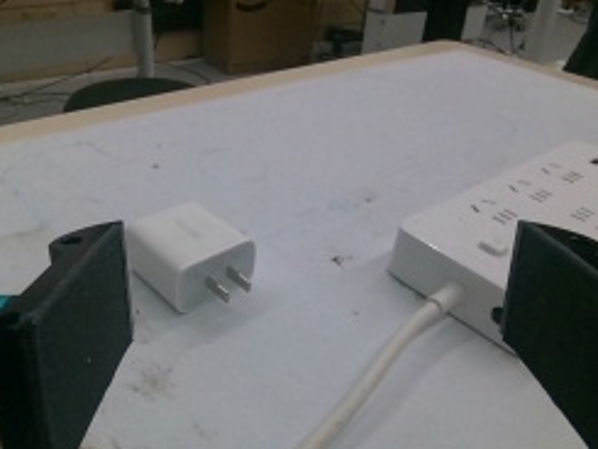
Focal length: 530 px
Looking at this photo, what's the depth of the brown cardboard box at (x=272, y=13), in mm? Roughly is fine.
Its depth is about 2684 millimeters.
What distance is the surface at (x=308, y=289) from the camera at, in mm? Roughly is fine.
It's 275 millimeters away.
Which lies at a shorter distance from the camera: the surface at (x=272, y=328) or the surface at (x=296, y=152)?
The surface at (x=272, y=328) is the nearer one.
Find which of the surface at (x=350, y=291) and the surface at (x=538, y=125) lies farther from the camera.
The surface at (x=538, y=125), I'd say.
i need the depth for the surface at (x=357, y=176)
(in mm) Roughly is fine.
The surface at (x=357, y=176) sits about 387 millimeters away.
